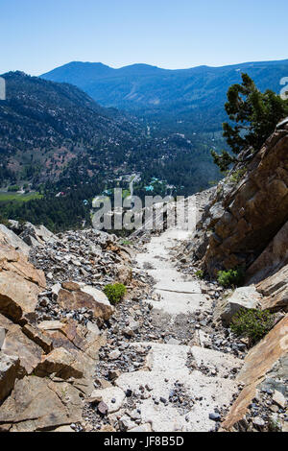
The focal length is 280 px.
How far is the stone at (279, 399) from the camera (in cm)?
533.2
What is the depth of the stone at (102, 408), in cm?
624.6
